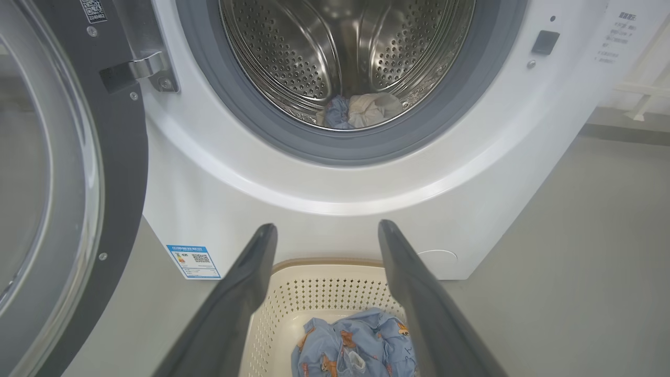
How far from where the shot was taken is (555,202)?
29.35 inches

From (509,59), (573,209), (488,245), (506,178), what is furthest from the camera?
(573,209)

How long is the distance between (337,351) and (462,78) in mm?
414

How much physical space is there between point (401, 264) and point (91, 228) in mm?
180

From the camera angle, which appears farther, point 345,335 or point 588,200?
point 588,200

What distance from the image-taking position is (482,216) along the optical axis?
16.00 inches

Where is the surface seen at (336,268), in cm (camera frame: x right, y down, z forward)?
(0.7, 14.5, 43.0)

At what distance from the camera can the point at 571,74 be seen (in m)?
0.266

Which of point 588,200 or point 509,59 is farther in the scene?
point 588,200

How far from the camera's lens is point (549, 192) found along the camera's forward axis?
30.53 inches

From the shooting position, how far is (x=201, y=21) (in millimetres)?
245

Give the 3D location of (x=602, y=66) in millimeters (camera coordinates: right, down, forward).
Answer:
(288, -123, 258)

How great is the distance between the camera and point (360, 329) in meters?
0.412

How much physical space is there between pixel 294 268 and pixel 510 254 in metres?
0.512

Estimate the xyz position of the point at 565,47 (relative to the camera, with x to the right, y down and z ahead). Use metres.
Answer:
(0.247, -0.142, 0.260)

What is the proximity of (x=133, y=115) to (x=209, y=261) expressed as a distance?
30.1cm

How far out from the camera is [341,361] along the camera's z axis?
14.90 inches

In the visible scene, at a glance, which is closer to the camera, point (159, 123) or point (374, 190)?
point (159, 123)

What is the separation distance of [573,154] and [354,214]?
106.1cm

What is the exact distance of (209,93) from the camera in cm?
29.0

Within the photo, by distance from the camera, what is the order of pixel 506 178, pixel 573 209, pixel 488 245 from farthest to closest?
pixel 573 209 → pixel 488 245 → pixel 506 178

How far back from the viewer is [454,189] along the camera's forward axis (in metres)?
0.363

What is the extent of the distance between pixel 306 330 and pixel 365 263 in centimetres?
16.1
